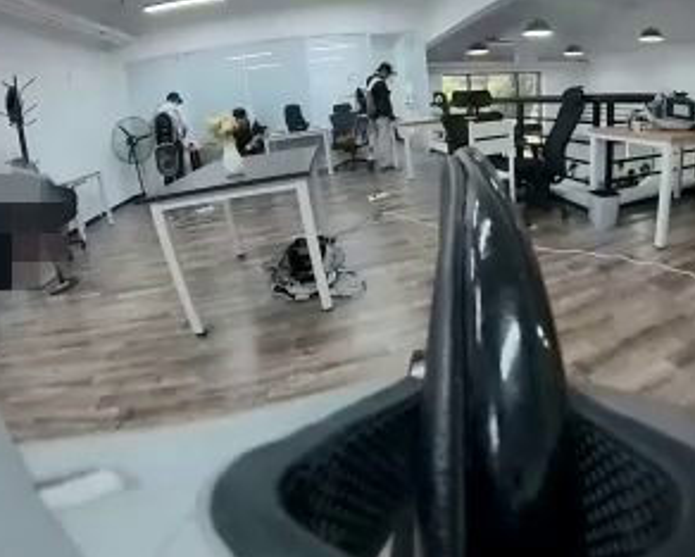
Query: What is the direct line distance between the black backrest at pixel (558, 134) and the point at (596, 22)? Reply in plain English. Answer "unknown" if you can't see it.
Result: About 3.47 m.
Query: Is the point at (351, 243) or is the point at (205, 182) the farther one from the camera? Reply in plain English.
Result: Looks like the point at (351, 243).
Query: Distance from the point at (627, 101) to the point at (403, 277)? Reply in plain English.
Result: Around 2.40 m, point to point.
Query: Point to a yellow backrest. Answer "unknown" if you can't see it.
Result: unknown
